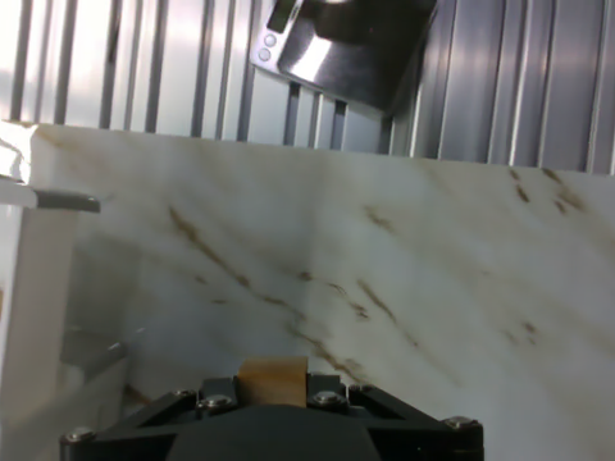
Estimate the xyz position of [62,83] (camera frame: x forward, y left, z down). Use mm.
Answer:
(495, 213, -127)

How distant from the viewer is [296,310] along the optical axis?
0.488 m

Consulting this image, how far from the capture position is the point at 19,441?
12.64 inches

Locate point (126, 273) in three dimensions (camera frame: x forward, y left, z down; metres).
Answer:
(0.493, 0.156, 0.037)

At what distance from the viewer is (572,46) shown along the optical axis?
1.576ft

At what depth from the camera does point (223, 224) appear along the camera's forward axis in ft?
1.605

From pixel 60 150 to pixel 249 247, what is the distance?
0.605 ft

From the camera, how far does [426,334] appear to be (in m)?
0.485

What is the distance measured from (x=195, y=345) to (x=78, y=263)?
12.4 cm

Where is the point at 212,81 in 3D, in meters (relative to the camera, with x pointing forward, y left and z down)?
(0.490, 0.082, -0.127)

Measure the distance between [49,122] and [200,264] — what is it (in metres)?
0.182

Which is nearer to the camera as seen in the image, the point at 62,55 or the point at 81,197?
the point at 81,197

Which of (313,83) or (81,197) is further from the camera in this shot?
(313,83)

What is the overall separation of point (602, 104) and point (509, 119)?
74 mm

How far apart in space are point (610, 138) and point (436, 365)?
9.11 inches

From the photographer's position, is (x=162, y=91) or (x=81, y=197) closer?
(x=81, y=197)

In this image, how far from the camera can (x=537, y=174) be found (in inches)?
18.88

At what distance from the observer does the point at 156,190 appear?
1.611 feet

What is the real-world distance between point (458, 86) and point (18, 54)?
37.8 cm

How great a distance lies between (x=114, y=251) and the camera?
1.618ft

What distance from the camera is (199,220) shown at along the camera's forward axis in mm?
490
